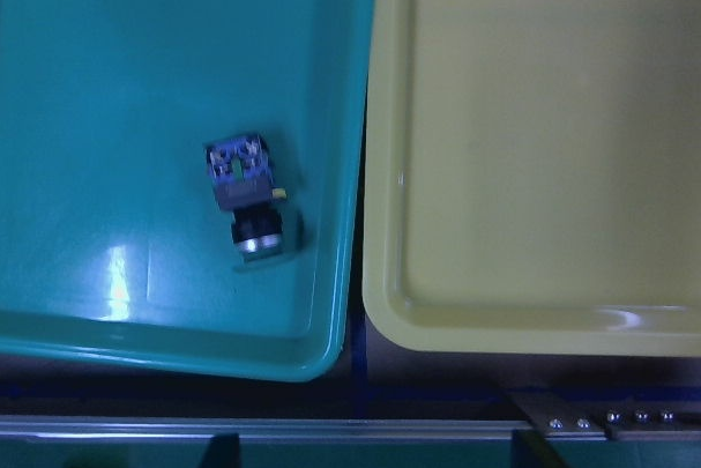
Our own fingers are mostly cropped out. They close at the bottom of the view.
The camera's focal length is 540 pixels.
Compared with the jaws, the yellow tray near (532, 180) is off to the right.
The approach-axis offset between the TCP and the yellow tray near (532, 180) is 18 cm.
